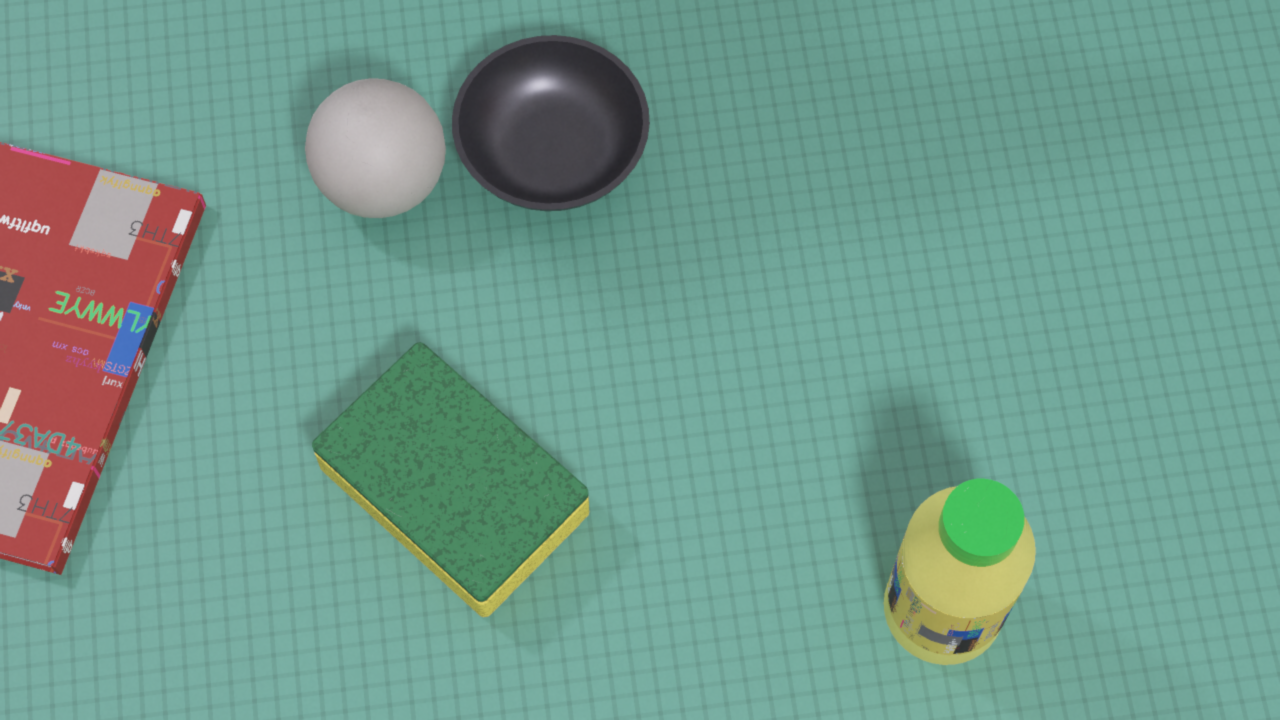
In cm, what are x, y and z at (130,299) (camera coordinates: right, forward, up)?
(-21.9, 97.1, 2.6)

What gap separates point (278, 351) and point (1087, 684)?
0.369 meters

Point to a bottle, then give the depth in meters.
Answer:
(959, 572), 0.838 meters

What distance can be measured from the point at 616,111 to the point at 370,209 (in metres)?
0.123

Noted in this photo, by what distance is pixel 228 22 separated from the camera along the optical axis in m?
1.038

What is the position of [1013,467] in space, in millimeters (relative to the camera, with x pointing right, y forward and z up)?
(158, 955, -46)

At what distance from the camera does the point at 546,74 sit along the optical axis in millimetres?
1016

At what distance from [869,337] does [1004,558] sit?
0.172 m

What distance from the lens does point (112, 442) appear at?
95.7cm

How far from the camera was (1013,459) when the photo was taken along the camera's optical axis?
0.957m

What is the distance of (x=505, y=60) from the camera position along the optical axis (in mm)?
1007

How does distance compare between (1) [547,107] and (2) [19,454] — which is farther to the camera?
(1) [547,107]

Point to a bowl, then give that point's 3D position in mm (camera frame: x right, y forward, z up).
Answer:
(550, 122), at (-40, 1014, 107)

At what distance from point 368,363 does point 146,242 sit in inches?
4.38

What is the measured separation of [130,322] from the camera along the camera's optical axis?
3.171 feet

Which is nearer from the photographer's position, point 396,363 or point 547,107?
point 396,363

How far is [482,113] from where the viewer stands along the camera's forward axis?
100.7cm

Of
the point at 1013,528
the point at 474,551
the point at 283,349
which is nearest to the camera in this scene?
the point at 1013,528

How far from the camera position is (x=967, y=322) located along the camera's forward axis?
0.981 m
